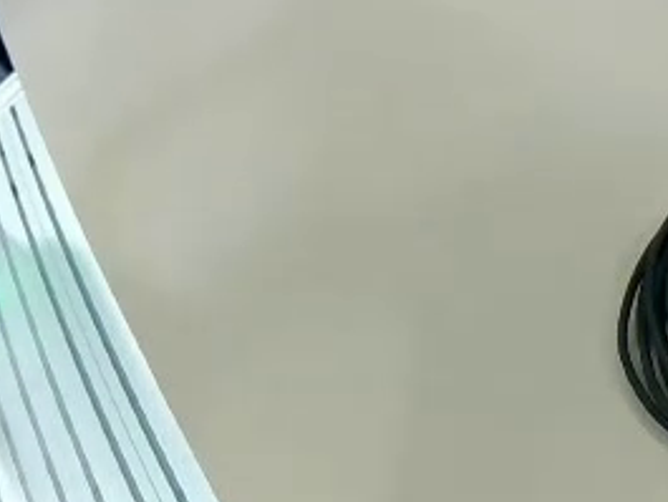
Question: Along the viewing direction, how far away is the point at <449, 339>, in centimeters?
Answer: Roughly 40.8 centimeters from the viewpoint.

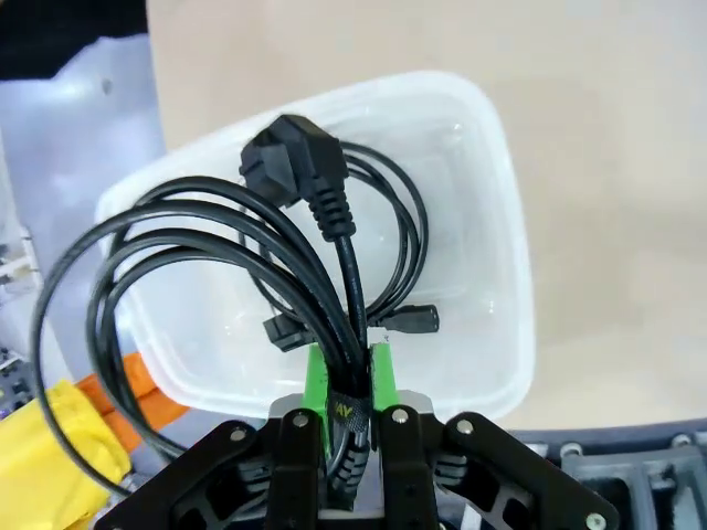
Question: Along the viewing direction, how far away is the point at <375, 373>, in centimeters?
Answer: Roughly 13.2 centimeters from the viewpoint.

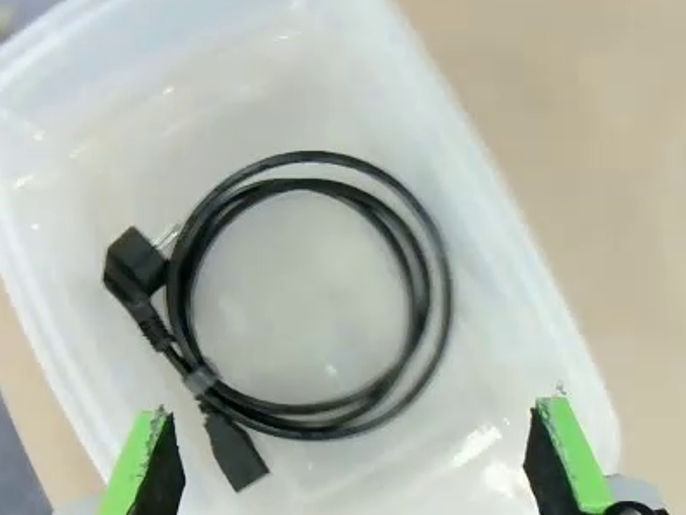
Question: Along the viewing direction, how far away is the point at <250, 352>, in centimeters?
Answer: Roughly 36.2 centimeters from the viewpoint.

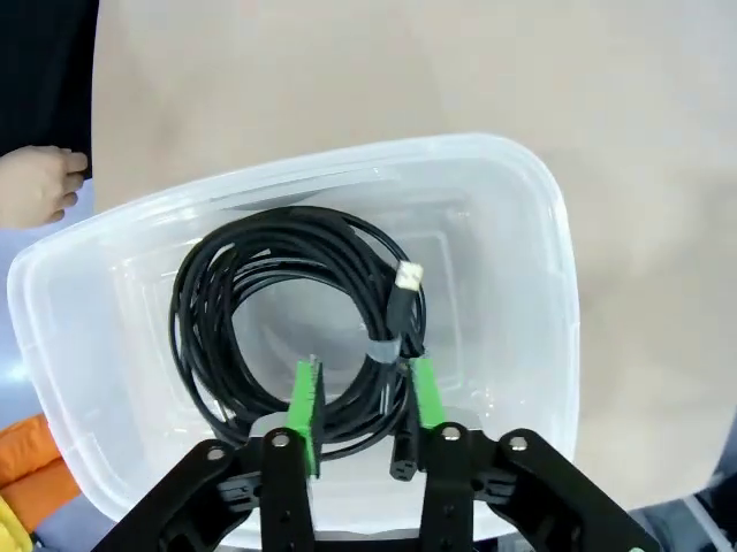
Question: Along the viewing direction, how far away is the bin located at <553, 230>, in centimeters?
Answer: Roughly 16.9 centimeters from the viewpoint.

